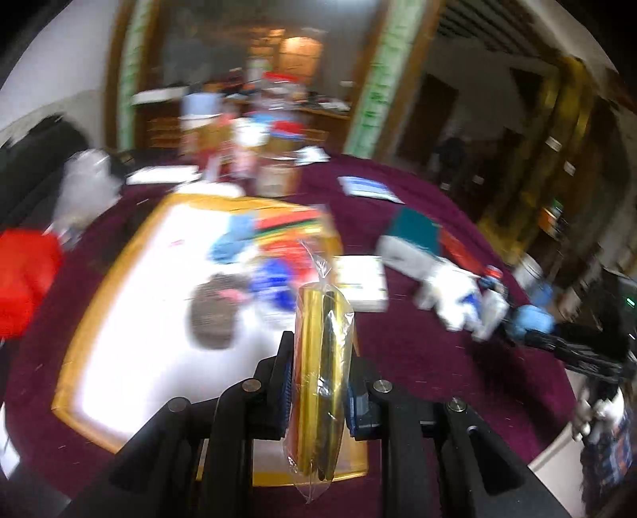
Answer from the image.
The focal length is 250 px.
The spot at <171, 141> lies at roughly 104cm from the camera.
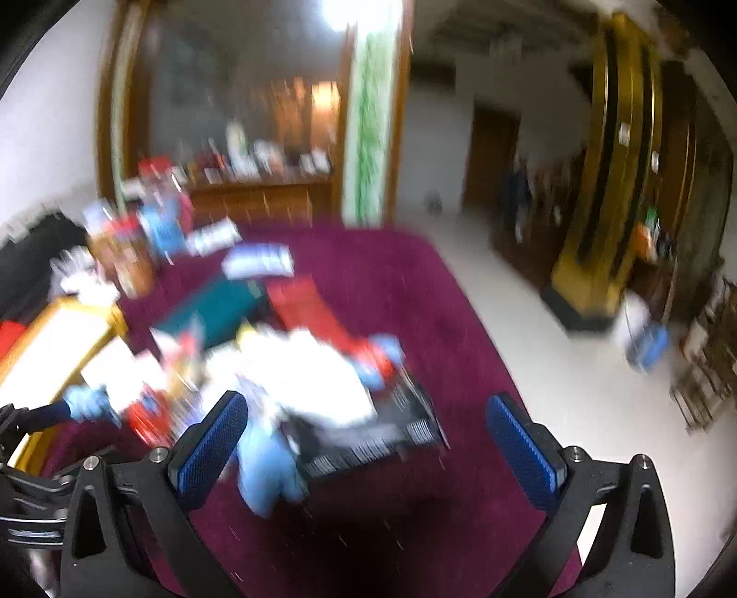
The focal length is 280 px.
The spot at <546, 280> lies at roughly 218cm from the camera.
